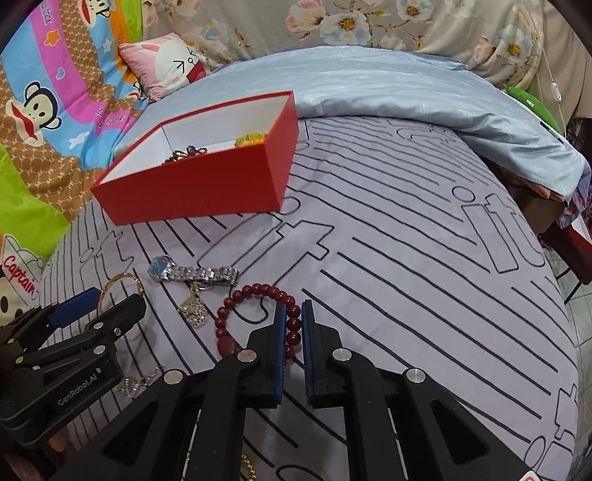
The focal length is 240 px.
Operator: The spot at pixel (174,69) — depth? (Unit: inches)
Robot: 27.3
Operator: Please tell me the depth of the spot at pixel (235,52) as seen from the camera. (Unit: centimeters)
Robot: 84.4
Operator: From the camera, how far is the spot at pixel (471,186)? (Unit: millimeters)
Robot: 198
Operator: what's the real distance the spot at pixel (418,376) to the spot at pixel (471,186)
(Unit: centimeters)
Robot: 22.7
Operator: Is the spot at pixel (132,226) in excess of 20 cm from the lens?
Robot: yes
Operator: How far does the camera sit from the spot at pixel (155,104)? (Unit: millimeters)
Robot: 657
